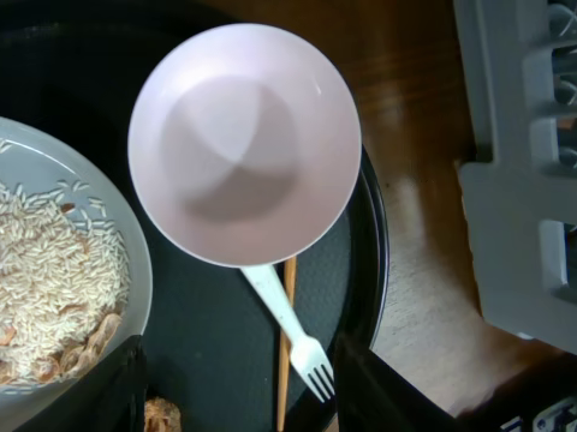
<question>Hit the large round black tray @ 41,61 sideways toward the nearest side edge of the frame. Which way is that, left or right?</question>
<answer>left</answer>
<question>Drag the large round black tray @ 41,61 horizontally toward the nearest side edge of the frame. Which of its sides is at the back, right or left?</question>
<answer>right</answer>
